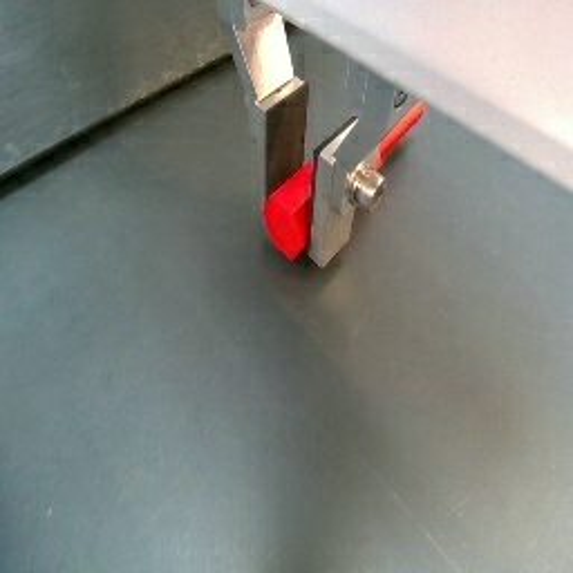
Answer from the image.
<question>Estimate how far from the lens point (124, 455) is. Give it in centimeters.</question>
<answer>11.3</answer>
<question>Camera distance of point (397, 321) in centimeters?</question>
<answer>13.7</answer>
<question>Please estimate how far point (397, 321) lies from point (482, 276). Give it in centimeters.</question>
<answer>4.3</answer>
<question>Please report the distance between the lens and point (551, 262). Give it in centimeters.</question>
<answer>15.0</answer>
<question>How far does the camera sit from point (482, 276) in centimeters?</question>
<answer>14.7</answer>
<question>distance from camera to point (318, 379) in centimeters?</question>
<answer>12.5</answer>
